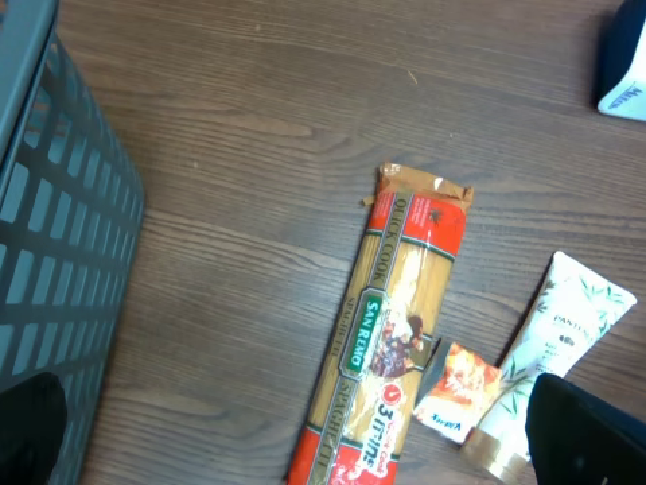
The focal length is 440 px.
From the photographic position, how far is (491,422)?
14.59 inches

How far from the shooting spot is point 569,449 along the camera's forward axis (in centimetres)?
8.3

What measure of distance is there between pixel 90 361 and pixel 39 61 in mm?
238

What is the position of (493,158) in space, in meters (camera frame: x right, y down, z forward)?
(0.170, -0.085, 0.453)

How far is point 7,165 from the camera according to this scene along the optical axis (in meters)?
0.154

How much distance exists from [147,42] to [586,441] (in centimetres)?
49.7

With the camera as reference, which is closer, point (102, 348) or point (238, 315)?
point (102, 348)

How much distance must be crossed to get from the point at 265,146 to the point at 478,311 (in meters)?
0.261

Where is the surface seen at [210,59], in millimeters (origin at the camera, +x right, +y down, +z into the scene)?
(-117, -190, 447)

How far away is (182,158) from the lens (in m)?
0.426

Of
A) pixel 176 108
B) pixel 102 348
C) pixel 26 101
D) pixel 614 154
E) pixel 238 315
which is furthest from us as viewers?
pixel 614 154

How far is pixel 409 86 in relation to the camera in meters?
0.459

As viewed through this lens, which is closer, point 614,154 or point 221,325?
point 221,325

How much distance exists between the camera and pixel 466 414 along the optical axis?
0.378m

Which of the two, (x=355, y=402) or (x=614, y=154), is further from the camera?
(x=614, y=154)

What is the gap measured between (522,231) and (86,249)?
38.9 centimetres

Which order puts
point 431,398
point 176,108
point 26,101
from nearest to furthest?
point 26,101, point 431,398, point 176,108

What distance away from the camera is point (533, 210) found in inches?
17.60

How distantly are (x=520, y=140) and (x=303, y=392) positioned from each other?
1.083 feet

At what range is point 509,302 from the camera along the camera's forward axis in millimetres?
429

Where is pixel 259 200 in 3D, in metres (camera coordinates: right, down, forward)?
(-0.063, -0.041, 0.426)

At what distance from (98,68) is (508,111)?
426mm

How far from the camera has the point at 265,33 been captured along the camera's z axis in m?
0.457
